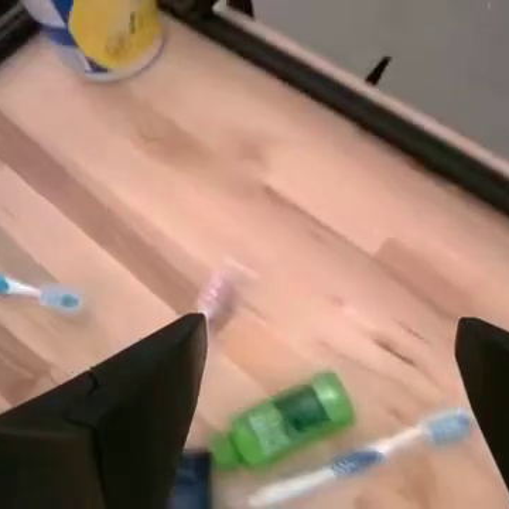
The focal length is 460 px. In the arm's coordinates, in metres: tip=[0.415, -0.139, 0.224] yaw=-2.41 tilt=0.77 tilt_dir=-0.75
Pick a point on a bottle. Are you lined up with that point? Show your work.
Bottle: pixel (308, 410)
Going straight down, the gripper lands at: (331, 410)
Gap right in the picture: about -0.015 m
Gap up in the picture: about 0.000 m
Picture right, in the arm's axes = (cos(yaw), sin(yaw)) = (cos(-2.41), sin(-2.41)) = (-0.744, -0.668)
Picture up, in the arm's axes = (-sin(yaw), cos(yaw)) = (0.668, -0.744)
Move = gap right * picture right + gap up * picture up = -0.015 * (-0.744, -0.668) + 0.000 * (0.668, -0.744) = (0.011, 0.010) m
Target = tip + move = (0.415, -0.139) + (0.011, 0.010) = (0.426, -0.129) m
Distance to move = sqrt(0.011^2 + 0.010^2) = 0.015 m
Lined up (within 0.02 m)? 0.015 < 0.02, so yes
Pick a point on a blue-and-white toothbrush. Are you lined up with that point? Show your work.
Blue-and-white toothbrush: pixel (54, 296)
Going straight down, the gripper lands at: (331, 410)
Gap right in the picture: about -0.216 m
Gap up in the picture: about 0.088 m
Picture right, in the arm's axes = (cos(yaw), sin(yaw)) = (cos(-2.41), sin(-2.41)) = (-0.744, -0.668)
Picture up, in the arm's axes = (-sin(yaw), cos(yaw)) = (0.668, -0.744)
Move = gap right * picture right + gap up * picture up = -0.216 * (-0.744, -0.668) + 0.088 * (0.668, -0.744) = (0.219, 0.079) m
Target = tip + move = (0.415, -0.139) + (0.219, 0.079) = (0.634, -0.060) m
Distance to move = sqrt(0.219^2 + 0.079^2) = 0.233 m
Lined up (within 0.02 m)? 0.233 >= 0.02, so no
